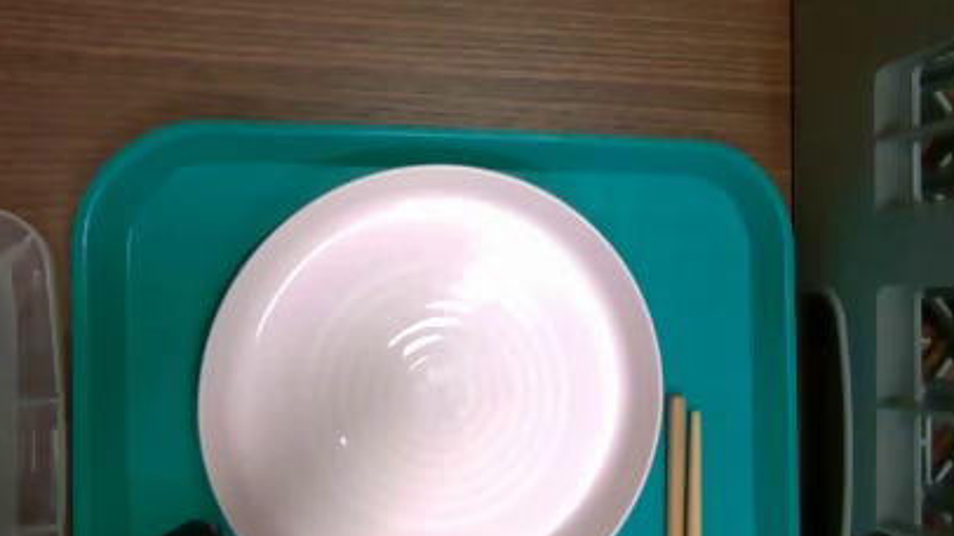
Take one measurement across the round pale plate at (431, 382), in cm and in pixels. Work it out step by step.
Physical size: about 18.5 cm
Edge pixels: (200, 399), (661, 399)
Size in the image = 661 - 200 = 461 px
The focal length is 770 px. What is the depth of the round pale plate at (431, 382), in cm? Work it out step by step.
Distance = focal length * physical size / size in the image = 770 * 18.5 / 461 = 30.9 cm
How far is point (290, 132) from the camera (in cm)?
29.6
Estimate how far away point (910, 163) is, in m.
0.318
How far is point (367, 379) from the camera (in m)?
0.310
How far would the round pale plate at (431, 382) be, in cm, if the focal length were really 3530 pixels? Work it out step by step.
Distance = focal length * physical size / size in the image = 3530 * 18.5 / 461 = 141.7 cm
